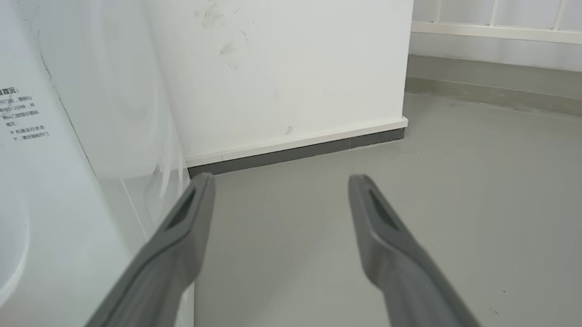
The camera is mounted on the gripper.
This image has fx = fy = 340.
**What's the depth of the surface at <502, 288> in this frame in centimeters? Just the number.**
66.9

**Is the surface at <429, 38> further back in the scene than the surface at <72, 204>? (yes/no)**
Yes.

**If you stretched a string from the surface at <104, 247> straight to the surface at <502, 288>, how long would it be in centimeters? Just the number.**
70.2

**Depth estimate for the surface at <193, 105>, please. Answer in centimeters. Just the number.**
93.3

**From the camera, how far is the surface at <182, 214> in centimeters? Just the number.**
9.8

